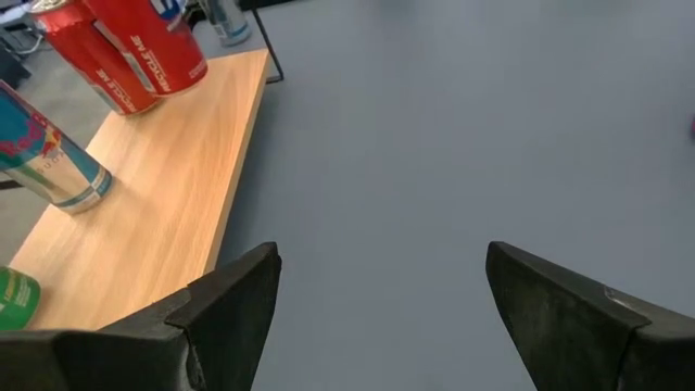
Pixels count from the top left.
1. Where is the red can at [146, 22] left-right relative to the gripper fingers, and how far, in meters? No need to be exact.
0.20 m to the left.
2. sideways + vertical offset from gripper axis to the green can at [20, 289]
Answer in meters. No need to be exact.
0.25 m to the left, then 0.09 m down.
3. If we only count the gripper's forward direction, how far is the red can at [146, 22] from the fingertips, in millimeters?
263 mm.
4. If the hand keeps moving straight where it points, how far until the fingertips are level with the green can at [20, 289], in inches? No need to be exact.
5 in.
